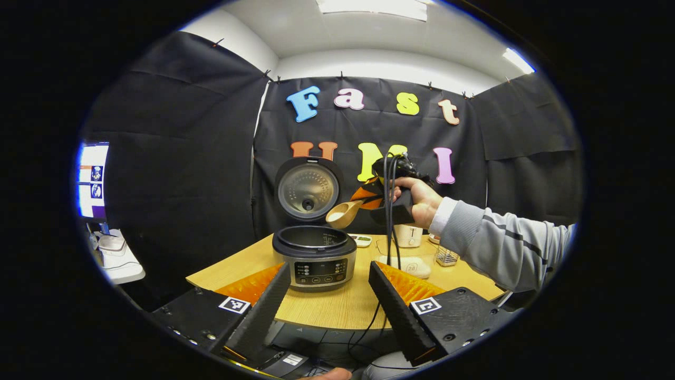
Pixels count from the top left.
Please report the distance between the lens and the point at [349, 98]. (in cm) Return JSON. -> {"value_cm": 103.4}
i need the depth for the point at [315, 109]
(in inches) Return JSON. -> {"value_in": 41.4}
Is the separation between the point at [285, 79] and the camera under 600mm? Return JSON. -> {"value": false}
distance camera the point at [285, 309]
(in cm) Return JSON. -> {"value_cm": 26.7}
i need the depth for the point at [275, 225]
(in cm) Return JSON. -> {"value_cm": 105.9}
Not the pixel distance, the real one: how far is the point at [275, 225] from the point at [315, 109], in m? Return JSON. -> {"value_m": 0.953}
